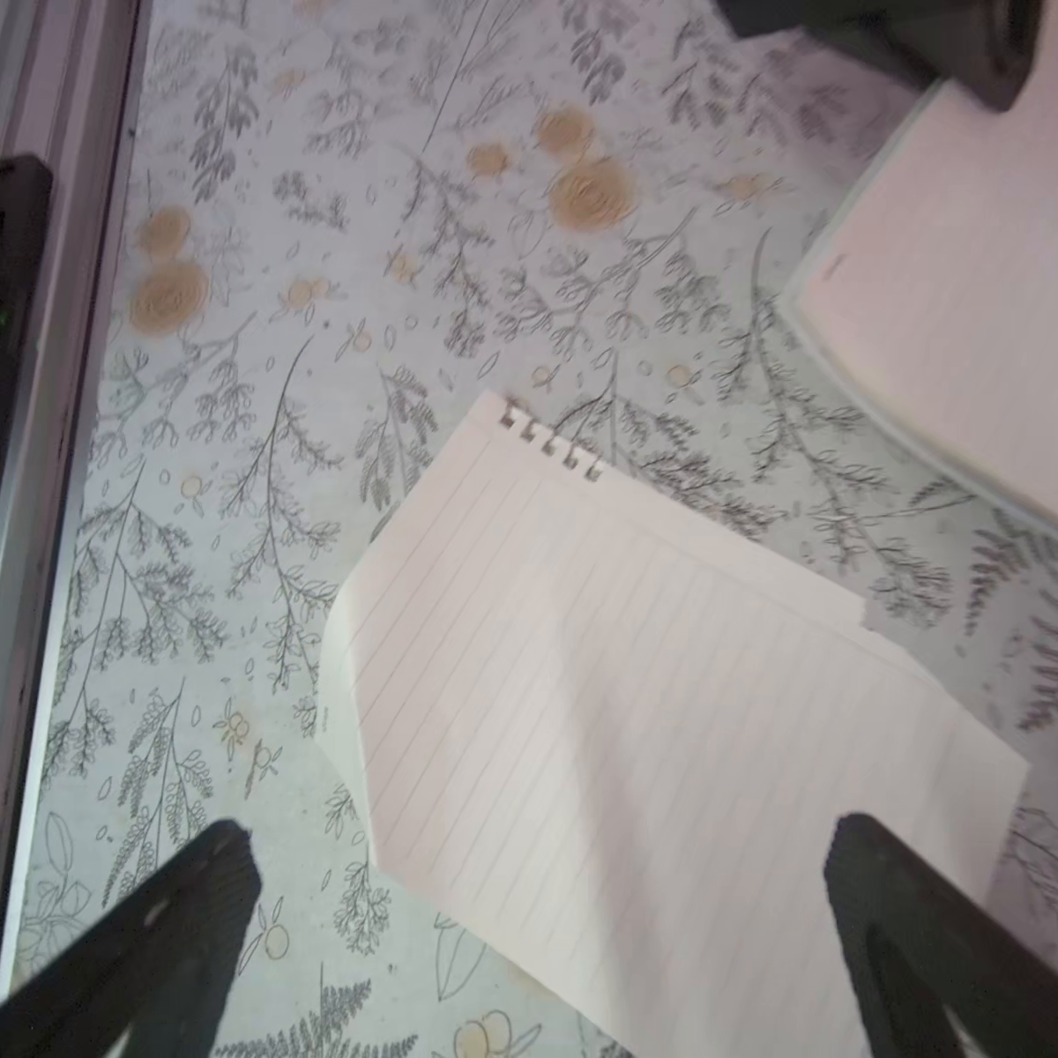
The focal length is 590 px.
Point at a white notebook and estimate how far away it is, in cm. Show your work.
Location: (614, 711)
Opposite edges: (506, 956), (789, 563)
Apparent size = √((789 − 506)² + (956 − 563)²) = 484 px
Actual size ≈ 14.8 cm
Distance from the camera = focal length × actual size ÷ apparent size = 590 × 14.8 ÷ 484 = 18.0 cm
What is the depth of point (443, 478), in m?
0.232
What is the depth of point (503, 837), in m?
0.189
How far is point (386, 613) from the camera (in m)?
0.217
